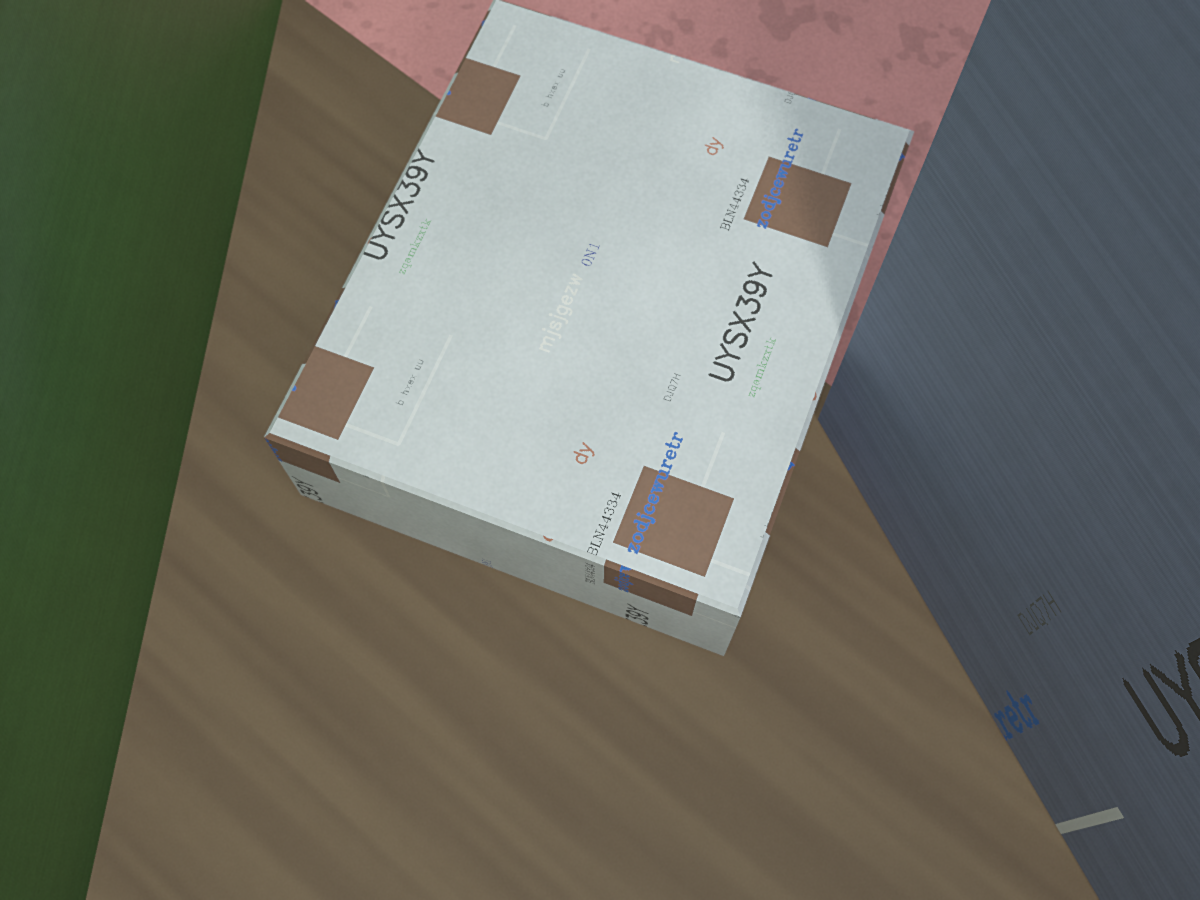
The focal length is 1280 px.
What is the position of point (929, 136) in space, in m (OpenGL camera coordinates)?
(0.063, 0.060, -0.243)

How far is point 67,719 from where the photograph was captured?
181 millimetres

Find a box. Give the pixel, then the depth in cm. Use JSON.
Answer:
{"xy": [595, 321], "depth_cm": 19.8}

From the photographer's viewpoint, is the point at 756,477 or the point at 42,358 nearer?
the point at 42,358

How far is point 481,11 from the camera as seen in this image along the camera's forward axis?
25.4cm

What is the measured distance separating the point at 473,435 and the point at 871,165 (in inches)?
3.11

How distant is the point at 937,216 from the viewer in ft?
0.50

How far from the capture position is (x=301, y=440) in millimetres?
191

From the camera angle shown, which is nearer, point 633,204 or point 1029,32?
point 1029,32

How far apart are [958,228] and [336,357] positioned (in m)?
0.10

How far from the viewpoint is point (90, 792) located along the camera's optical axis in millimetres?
191

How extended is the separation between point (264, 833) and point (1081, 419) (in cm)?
13.4

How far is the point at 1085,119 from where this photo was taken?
118 mm

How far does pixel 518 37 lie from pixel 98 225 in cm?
7.9

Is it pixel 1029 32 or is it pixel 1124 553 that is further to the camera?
pixel 1124 553

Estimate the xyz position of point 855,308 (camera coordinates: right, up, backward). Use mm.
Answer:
(46, 25, -230)

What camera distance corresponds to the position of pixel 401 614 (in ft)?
0.69

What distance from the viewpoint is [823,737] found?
0.20 meters
